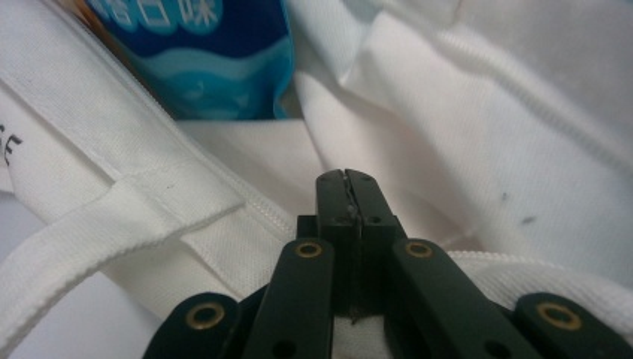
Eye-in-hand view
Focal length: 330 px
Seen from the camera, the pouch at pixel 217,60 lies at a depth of 0.127 m.
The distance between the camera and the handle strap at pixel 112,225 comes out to 0.089 m.
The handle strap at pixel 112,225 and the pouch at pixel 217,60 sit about 0.073 m from each other.
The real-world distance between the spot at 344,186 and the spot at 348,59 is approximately 0.086 m.
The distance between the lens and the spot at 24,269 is 0.080 m.
